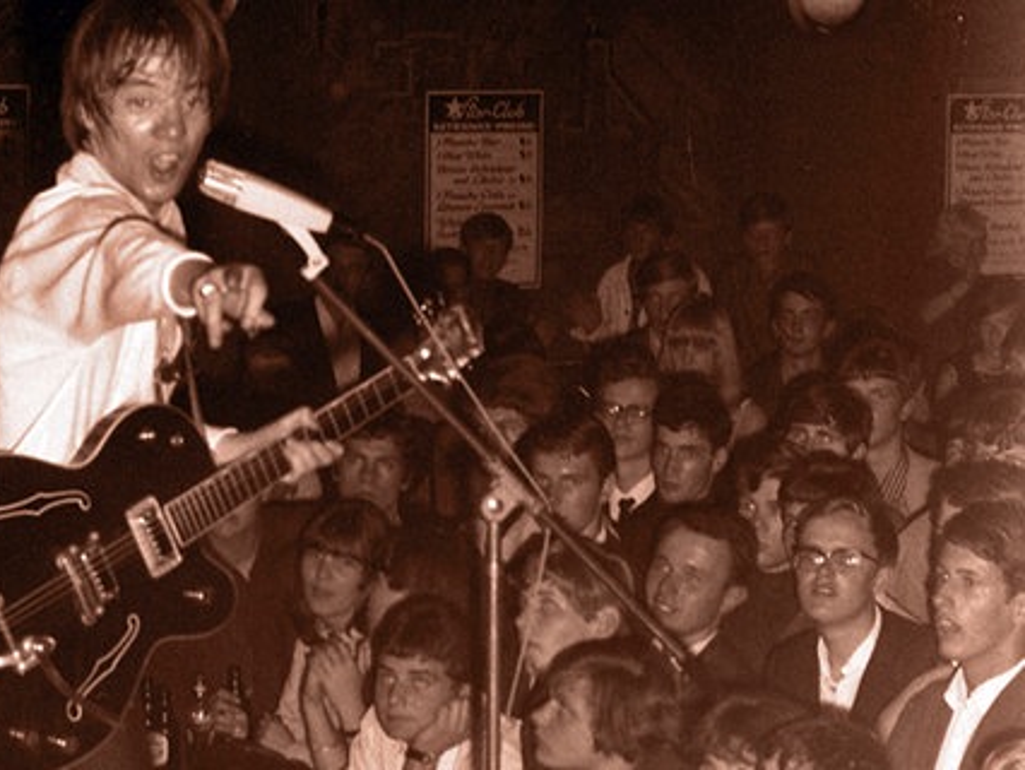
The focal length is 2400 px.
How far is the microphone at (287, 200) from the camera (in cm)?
311.5
